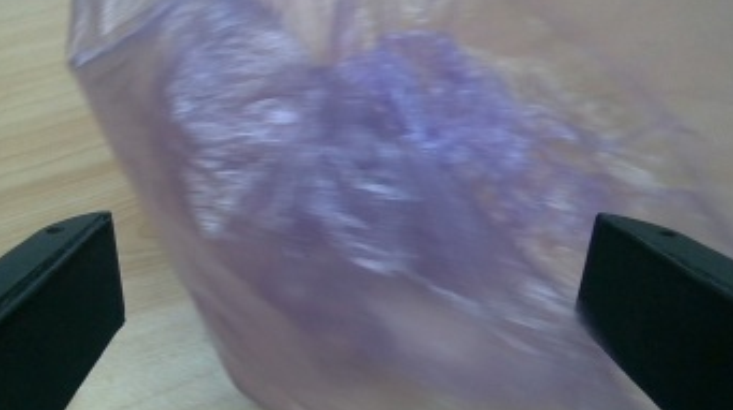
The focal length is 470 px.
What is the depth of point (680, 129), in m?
0.224
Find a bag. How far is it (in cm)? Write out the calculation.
Position in the image: (381, 121)
Edge pixels: (147, 210), (714, 210)
Size in pixels = 714 - 147 = 567 px
Real size: about 25.2 cm
Depth = focal length * real size / size in pixels = 470 * 25.2 / 567 = 20.9 cm
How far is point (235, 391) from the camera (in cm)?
17.5
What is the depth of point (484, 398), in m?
0.172
